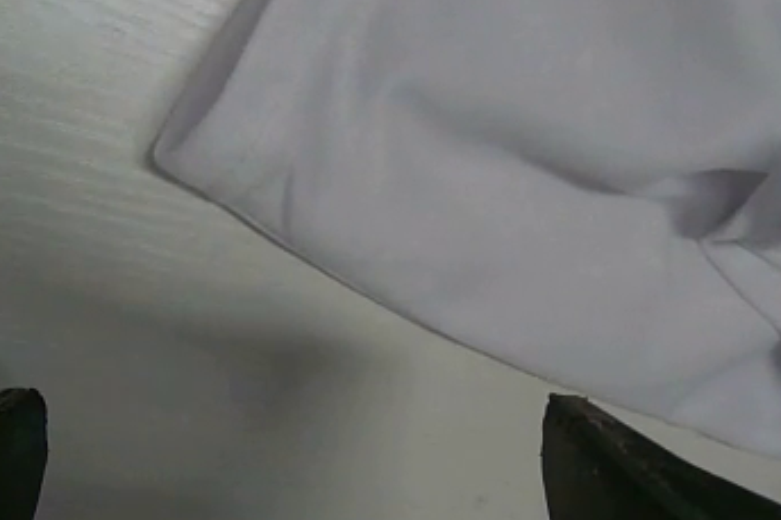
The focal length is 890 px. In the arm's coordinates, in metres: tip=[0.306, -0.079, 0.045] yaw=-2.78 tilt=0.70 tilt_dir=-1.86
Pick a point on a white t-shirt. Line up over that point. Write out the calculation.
White t-shirt: at (652, 76)
Spot straight below the gripper: (219, 346)
Error right in the picture ≈ 0.101 m
Error up in the picture ≈ 0.049 m
Picture right, in the arm's axes = (cos(yaw), sin(yaw)) = (cos(-2.78), sin(-2.78)) = (-0.935, -0.354)
Picture up, in the arm's axes = (-sin(yaw), cos(yaw)) = (0.354, -0.935)
Move = error right × picture right + error up × picture up = 0.101 × (-0.935, -0.354) + 0.049 × (0.354, -0.935) = (-0.077, -0.082) m
Goal = tip + move = (0.306, -0.079) + (-0.077, -0.082) = (0.229, -0.161) m
Length of the move = √((-0.077)² + (-0.082)²) = 0.112 m
Lined up before moving (within 0.02 m)? 0.112 ≥ 0.02, so no
